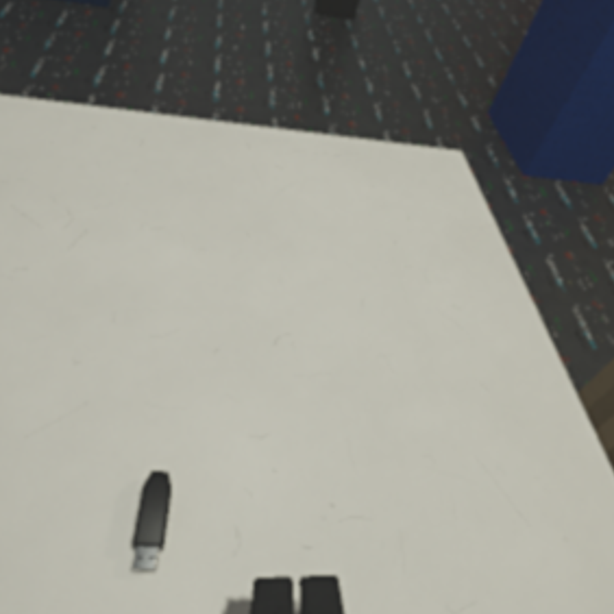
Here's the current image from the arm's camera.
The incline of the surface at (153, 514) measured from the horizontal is 1 degree.
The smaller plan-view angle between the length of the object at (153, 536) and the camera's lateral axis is 89 degrees.
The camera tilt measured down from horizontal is 47 degrees.
